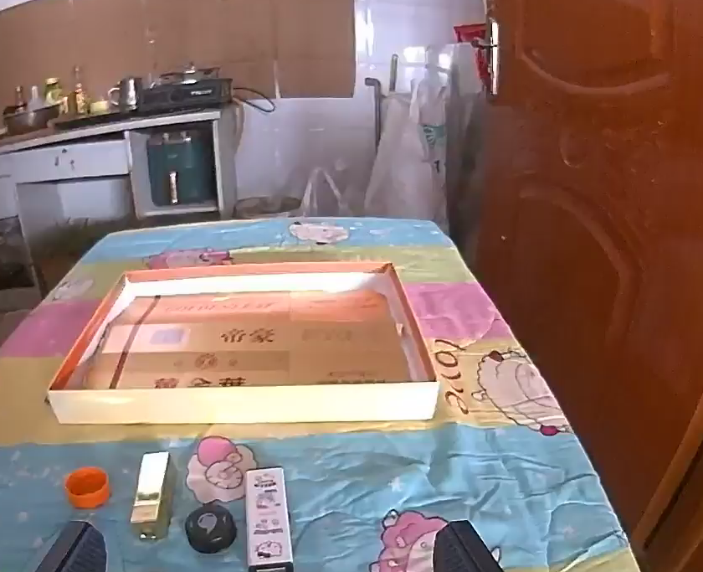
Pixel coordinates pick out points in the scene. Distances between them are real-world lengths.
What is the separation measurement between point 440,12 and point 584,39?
159.1 cm

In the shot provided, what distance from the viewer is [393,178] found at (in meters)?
1.659

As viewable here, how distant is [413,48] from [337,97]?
1.356ft

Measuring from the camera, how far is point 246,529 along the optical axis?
0.276 metres

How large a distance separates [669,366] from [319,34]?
1.978 meters

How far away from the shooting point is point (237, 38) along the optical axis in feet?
6.696

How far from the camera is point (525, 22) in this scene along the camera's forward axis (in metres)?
0.901

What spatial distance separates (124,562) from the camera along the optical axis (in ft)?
0.808

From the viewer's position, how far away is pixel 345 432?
0.362m

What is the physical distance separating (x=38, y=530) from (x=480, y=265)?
3.870 ft

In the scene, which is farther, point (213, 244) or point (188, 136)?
point (188, 136)

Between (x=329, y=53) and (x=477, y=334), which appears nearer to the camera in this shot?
(x=477, y=334)

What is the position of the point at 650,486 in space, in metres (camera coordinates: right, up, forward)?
(0.423, -0.245, 0.587)

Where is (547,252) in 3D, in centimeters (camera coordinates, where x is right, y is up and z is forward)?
(36.9, 7.5, 92.7)

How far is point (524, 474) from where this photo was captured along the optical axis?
330mm

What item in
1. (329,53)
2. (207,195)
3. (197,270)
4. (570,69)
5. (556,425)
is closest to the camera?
(556,425)

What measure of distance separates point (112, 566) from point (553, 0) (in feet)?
3.308

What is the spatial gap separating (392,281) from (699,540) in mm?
521

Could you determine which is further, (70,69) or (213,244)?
(70,69)

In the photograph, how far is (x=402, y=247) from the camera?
2.370 feet

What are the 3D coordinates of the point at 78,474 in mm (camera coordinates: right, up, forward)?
(-181, -121, 292)

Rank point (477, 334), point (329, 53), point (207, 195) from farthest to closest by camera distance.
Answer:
point (329, 53) > point (207, 195) > point (477, 334)

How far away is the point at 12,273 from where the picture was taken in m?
1.904
